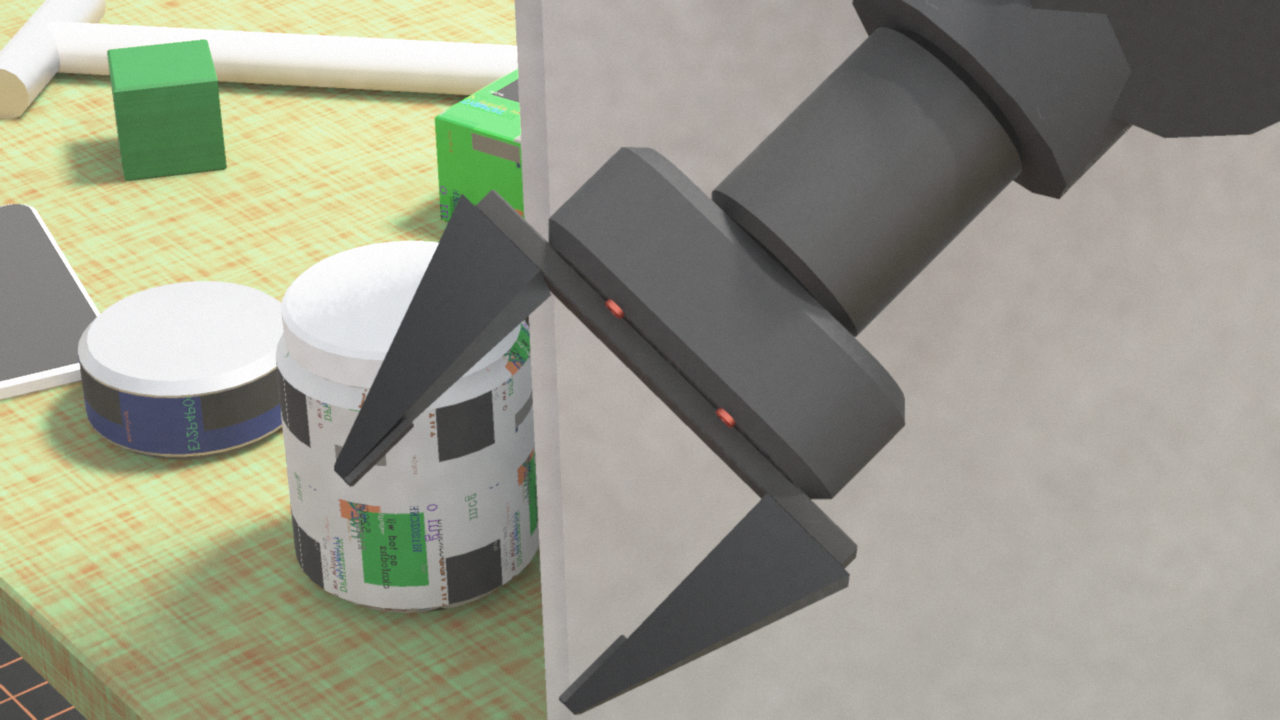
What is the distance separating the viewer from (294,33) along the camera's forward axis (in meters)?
1.391

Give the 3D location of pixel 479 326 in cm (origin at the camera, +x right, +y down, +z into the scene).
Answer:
(-3.5, -0.7, 60.2)

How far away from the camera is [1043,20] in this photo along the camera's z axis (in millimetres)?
584

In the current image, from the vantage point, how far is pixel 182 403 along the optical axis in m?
1.030

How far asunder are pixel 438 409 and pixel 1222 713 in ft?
0.892

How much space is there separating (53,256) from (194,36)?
0.195m

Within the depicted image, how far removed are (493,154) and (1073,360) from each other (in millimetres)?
456

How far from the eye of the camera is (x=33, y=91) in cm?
130.8

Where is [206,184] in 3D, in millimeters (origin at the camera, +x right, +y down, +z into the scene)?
(-196, -79, 1248)

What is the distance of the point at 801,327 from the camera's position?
1.933 ft

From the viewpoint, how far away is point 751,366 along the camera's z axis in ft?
1.930

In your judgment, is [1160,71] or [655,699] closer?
[1160,71]

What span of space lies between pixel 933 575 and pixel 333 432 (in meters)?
0.223

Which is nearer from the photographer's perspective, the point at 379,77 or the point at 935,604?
the point at 935,604

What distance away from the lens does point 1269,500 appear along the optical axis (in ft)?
2.575

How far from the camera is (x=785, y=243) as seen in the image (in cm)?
58.8

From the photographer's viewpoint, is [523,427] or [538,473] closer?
[538,473]
